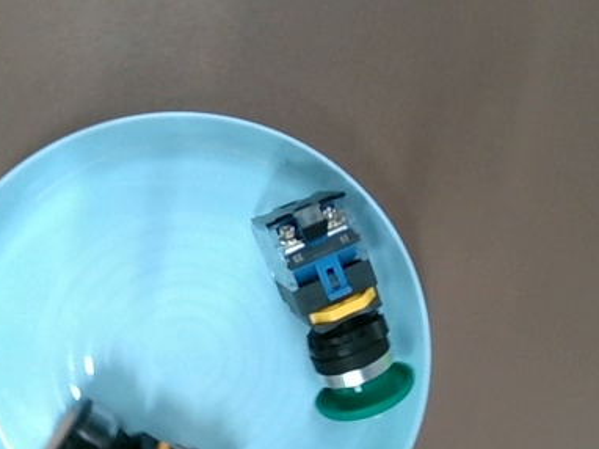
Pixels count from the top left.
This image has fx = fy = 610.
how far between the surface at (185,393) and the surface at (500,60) ~0.181 meters
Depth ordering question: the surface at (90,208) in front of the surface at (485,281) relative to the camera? yes
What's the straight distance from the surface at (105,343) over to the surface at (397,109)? ~0.144 meters
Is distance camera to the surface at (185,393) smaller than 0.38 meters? yes
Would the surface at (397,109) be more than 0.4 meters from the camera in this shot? no
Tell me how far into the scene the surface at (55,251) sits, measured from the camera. ~0.219 meters
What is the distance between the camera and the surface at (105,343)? ~0.226 meters
